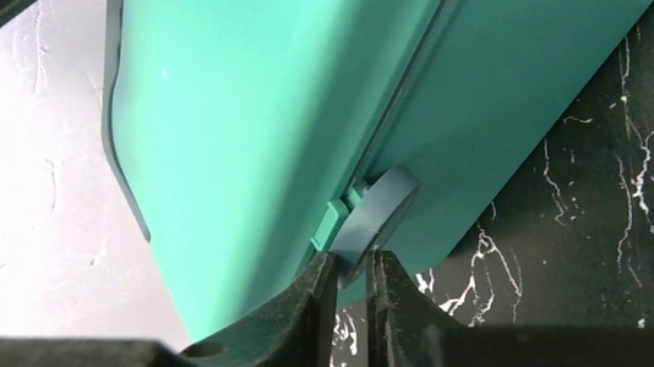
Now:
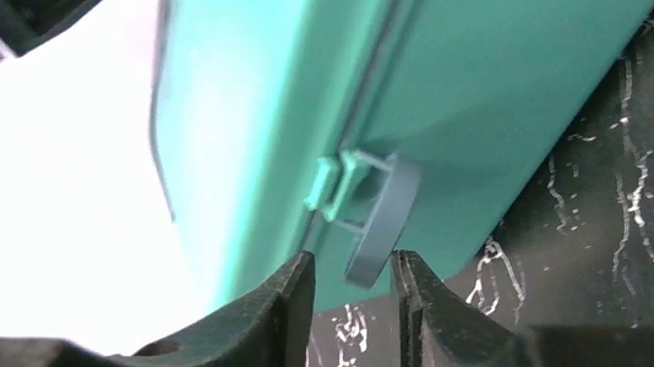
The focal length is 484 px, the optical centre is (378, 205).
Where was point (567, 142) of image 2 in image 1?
[562, 125]
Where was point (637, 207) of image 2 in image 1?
[641, 192]
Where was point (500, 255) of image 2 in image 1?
[494, 249]
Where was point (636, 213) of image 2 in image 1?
[640, 199]
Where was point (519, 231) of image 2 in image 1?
[514, 223]
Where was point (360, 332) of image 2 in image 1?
[350, 334]
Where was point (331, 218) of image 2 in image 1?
moved
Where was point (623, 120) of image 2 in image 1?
[623, 99]
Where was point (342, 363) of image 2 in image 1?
out of view
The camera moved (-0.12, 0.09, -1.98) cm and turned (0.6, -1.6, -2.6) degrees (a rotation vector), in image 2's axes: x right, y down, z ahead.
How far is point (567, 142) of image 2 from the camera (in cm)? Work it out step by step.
In image 1: (562, 125)
Lens distortion: small
Corrected for the turn = (562, 125) rotated by (-0.6, 1.6, 2.6) degrees = (581, 138)
Shift in x = 581 - 567 = 14 px
Pixels from centre = 581 - 378 = 203 px
Depth = (focal length · move right - pixels from centre · move ahead) / shift = (484 · (-0.12) - 203 · (-1.98)) / 14 = (-58.08 - (-401.94)) / 14 = 343.86 / 14 = 24.6 cm
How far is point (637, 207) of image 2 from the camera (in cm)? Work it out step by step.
In image 1: (641, 192)
Lens distortion: small
Corrected for the turn = (641, 192) rotated by (-0.6, 1.6, 2.6) degrees = (659, 209)
Shift in x = 659 - 637 = 22 px
Pixels from centre = 659 - 378 = 281 px
Depth = (focal length · move right - pixels from centre · move ahead) / shift = (484 · (-0.12) - 281 · (-1.98)) / 22 = (-58.08 - (-556.38)) / 22 = 498.3 / 22 = 22.7 cm
